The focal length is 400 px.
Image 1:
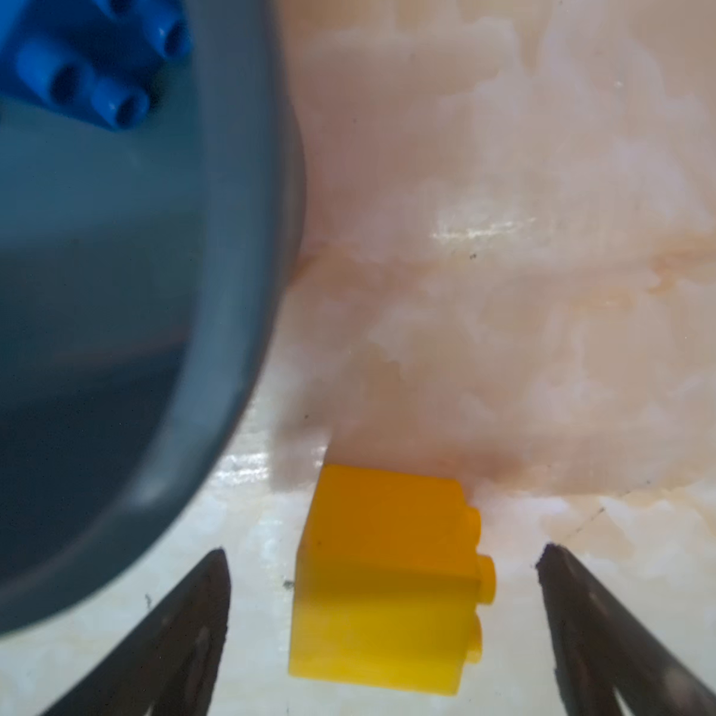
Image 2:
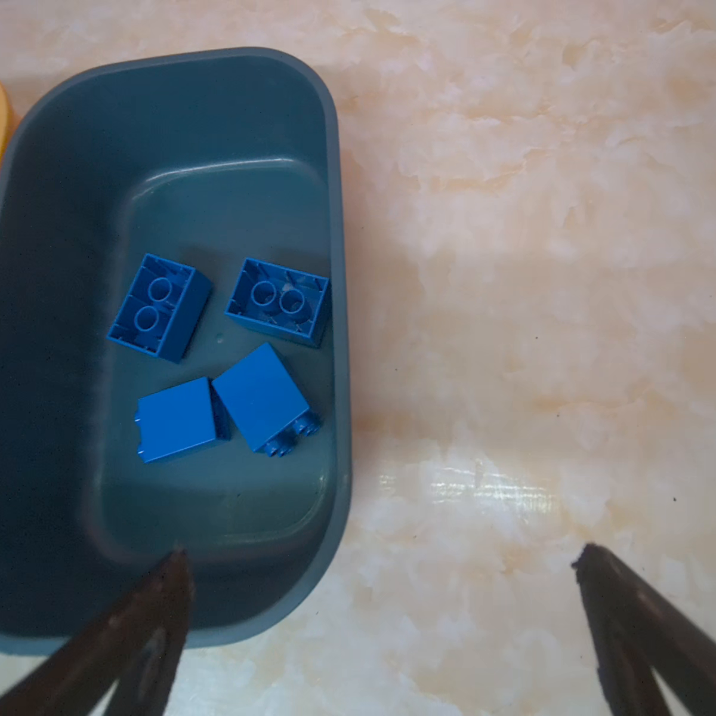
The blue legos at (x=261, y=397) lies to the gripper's left.
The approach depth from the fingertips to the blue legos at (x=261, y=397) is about 9.6 cm.
